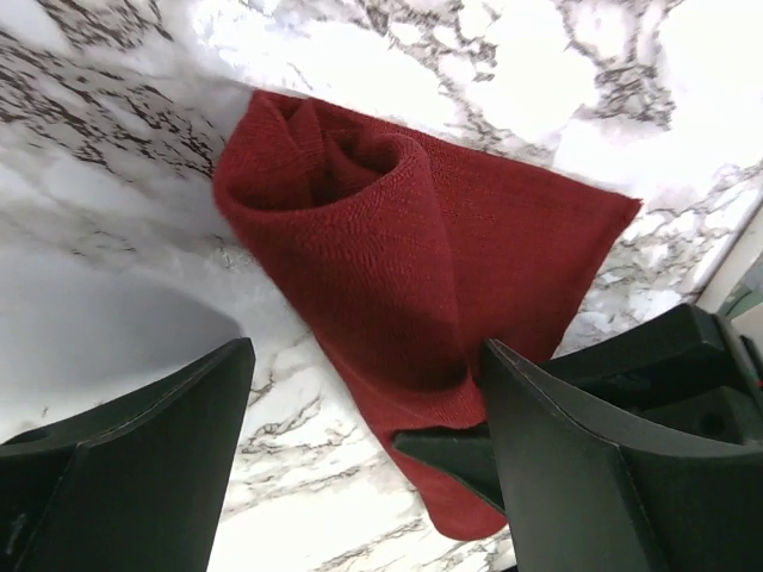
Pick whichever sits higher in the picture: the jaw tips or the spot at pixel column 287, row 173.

the spot at pixel column 287, row 173

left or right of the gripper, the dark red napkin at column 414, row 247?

right

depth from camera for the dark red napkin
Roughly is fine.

5 inches

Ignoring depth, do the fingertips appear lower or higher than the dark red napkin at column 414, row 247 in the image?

lower

